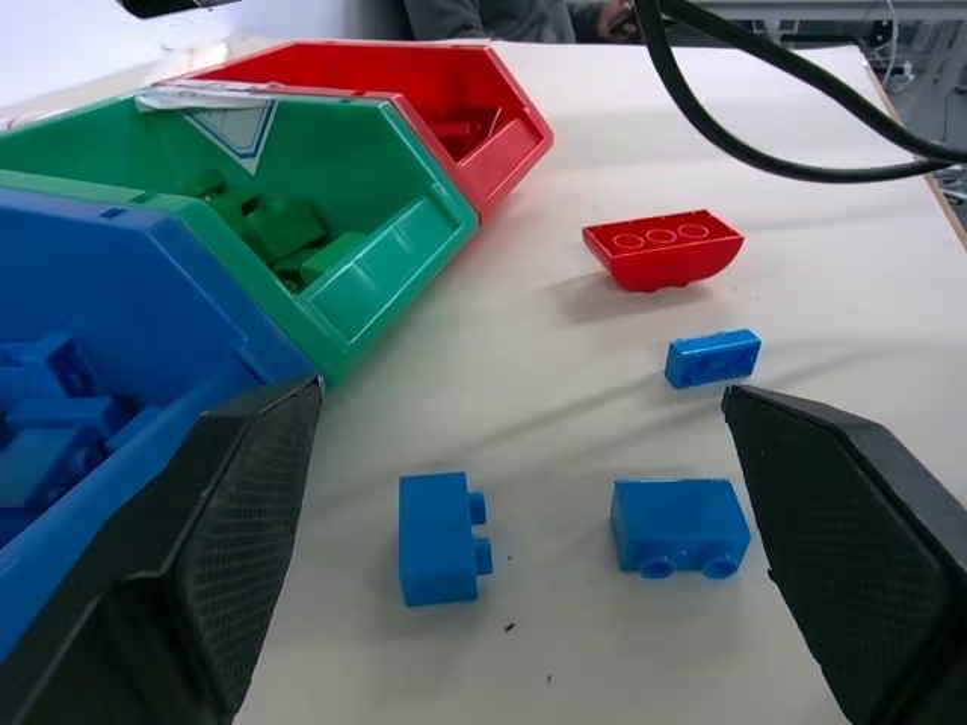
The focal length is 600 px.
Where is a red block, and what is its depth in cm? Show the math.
Pixel: (662, 248)
Endpoints: (600, 261), (742, 241)
Apparent size = √((742 - 600)² + (261 - 241)²) = 143 px
Actual size ≈ 6.1 cm
Distance from the camera = focal length · actual size / apparent size = 600 · 6.1 / 143 = 25.6 cm
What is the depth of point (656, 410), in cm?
20.6
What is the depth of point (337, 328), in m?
0.190
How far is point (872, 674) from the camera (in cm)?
6.5
